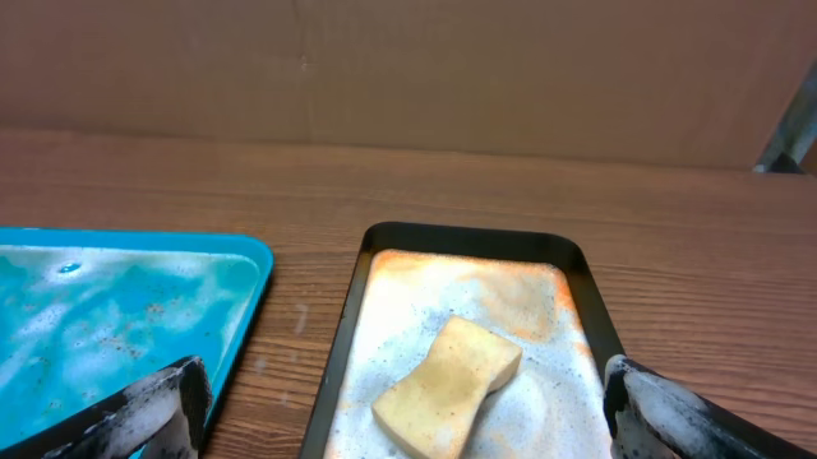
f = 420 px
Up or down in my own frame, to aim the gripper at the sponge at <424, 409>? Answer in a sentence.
In the tool frame, the vertical direction toward the sponge at <424, 409> is down.
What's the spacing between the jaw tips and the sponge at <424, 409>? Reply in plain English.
Straight-line range from the fingertips to the sponge at <424, 409>: 0.155 metres.
